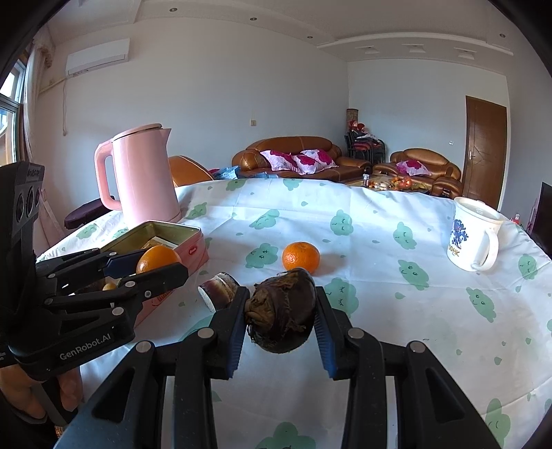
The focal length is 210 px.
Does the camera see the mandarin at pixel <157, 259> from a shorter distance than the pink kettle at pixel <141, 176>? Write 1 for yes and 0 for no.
1
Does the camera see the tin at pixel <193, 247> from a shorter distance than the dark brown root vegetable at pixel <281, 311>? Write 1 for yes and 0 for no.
0
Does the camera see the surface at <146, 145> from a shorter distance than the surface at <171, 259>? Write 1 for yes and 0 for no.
0
